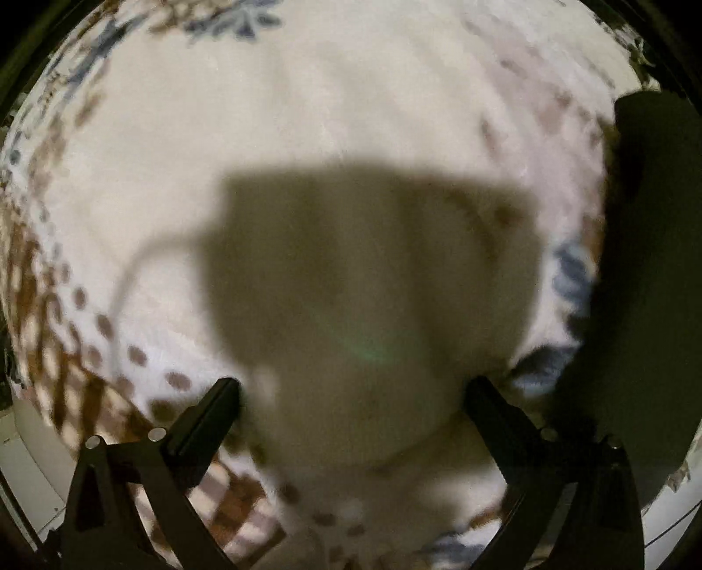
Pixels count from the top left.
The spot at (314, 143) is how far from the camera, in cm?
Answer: 6.7 cm
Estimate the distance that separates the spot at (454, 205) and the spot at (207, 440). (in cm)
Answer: 10.3 cm
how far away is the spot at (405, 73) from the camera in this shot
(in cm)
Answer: 6.1 cm
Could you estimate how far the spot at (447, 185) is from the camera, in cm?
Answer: 6.8 cm
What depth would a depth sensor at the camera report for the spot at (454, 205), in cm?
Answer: 6.9 cm
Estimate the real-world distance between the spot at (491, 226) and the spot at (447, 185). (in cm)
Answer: 1.8 cm
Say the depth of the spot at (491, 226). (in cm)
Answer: 7.0 cm
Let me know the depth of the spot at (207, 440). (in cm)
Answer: 6.7 cm
